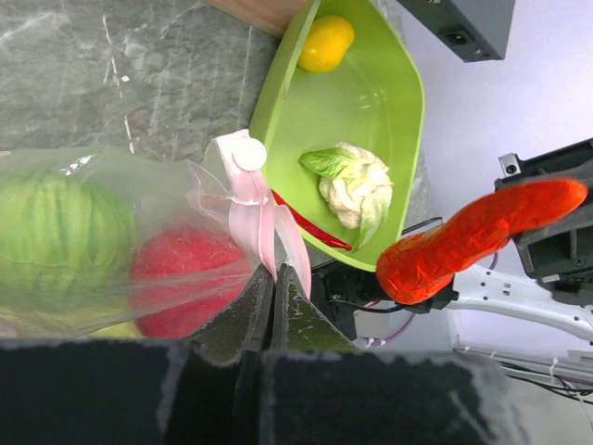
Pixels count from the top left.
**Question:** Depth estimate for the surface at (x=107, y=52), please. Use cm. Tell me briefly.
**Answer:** It's 39.2 centimeters away.

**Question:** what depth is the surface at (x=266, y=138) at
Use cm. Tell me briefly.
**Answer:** I'd estimate 41.3 centimeters.

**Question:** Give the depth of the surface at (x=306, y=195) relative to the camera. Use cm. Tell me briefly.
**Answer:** 55.7 centimeters or so.

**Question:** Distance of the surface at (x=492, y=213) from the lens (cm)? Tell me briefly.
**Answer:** Roughly 16.9 centimeters.

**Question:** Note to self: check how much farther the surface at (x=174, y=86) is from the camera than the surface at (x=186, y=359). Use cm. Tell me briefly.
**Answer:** It's 40.4 centimeters farther away.

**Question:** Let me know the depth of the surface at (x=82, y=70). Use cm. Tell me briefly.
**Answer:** Somewhere near 37.6 centimeters.

